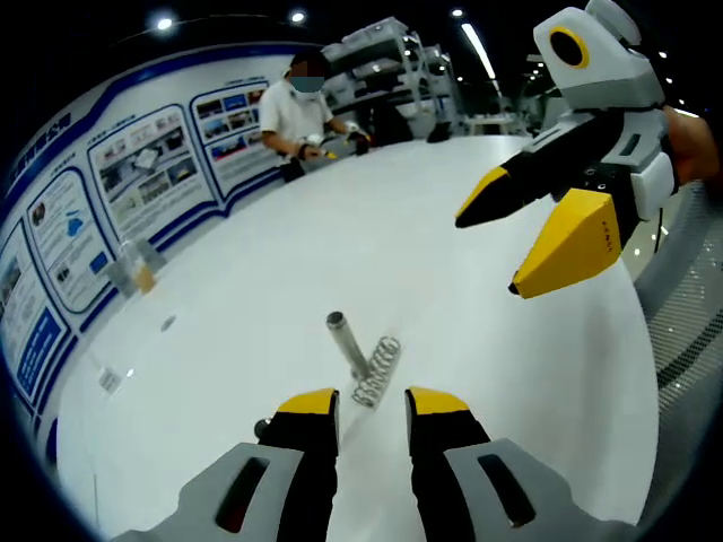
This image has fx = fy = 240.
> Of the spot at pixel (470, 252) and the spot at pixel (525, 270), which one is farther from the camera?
spot at pixel (470, 252)
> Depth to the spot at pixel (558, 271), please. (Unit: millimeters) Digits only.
60
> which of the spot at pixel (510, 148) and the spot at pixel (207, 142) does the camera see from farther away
spot at pixel (207, 142)
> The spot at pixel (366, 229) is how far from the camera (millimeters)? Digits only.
365
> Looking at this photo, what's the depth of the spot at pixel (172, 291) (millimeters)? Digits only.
422
